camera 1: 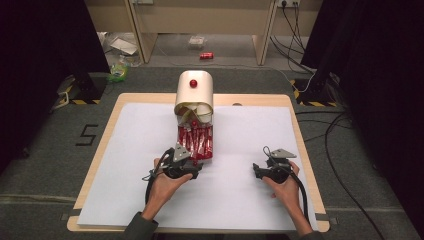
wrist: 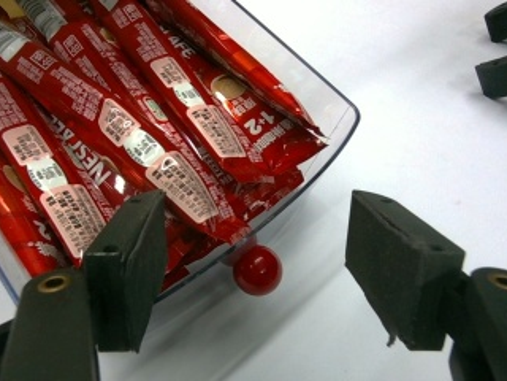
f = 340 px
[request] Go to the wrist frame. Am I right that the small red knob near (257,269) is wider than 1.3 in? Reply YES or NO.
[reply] NO.
